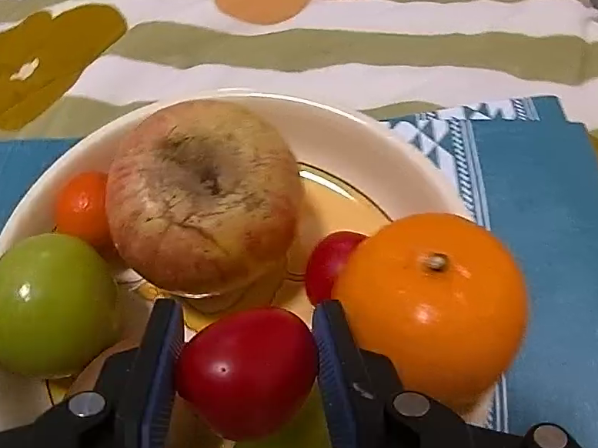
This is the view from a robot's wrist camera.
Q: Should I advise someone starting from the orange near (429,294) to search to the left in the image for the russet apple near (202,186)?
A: yes
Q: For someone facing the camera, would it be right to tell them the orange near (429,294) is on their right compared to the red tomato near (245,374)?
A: no
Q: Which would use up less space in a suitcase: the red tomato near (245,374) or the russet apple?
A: the red tomato
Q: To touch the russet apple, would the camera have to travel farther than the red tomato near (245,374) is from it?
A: yes
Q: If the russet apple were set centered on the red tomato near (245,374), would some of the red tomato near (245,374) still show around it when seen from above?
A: no
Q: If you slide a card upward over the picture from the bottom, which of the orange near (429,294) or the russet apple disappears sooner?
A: the orange
